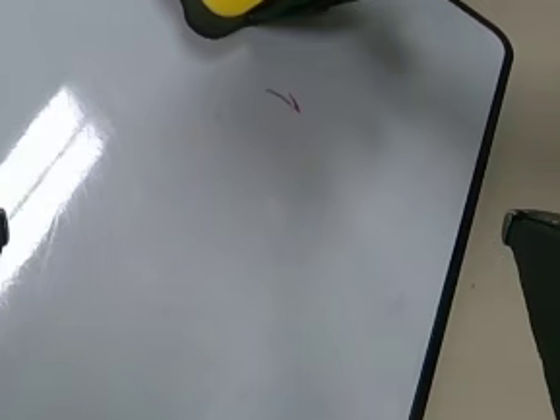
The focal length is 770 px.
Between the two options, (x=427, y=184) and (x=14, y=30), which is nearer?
(x=14, y=30)

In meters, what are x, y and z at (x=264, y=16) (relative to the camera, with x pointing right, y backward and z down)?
(-0.006, -0.274, -0.070)

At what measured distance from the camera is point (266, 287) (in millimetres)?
238

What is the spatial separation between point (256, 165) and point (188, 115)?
28 millimetres

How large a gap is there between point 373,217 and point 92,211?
100 mm

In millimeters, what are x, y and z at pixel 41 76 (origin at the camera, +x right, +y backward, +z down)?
(-75, -232, -42)

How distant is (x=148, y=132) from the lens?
0.793 ft

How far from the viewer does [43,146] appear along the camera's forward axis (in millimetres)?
221

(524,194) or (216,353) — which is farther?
(524,194)

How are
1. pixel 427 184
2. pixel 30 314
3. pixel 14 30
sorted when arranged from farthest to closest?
pixel 427 184 > pixel 14 30 > pixel 30 314

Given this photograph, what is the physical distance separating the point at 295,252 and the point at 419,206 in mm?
59

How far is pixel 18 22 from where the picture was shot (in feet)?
0.777

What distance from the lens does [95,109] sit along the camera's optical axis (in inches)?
9.29

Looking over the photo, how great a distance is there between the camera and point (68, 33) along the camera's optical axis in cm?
24.4

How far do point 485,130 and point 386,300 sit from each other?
0.332 feet

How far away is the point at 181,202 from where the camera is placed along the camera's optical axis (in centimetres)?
23.6

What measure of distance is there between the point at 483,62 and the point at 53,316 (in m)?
0.225

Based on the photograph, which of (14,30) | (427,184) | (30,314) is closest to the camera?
(30,314)

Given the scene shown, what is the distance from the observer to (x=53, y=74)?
234 millimetres

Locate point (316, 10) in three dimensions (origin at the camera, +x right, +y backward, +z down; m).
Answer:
(0.013, -0.282, -0.074)

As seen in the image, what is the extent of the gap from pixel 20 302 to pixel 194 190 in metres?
0.067

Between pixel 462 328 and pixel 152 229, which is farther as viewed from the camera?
pixel 462 328

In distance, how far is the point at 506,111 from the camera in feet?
1.119
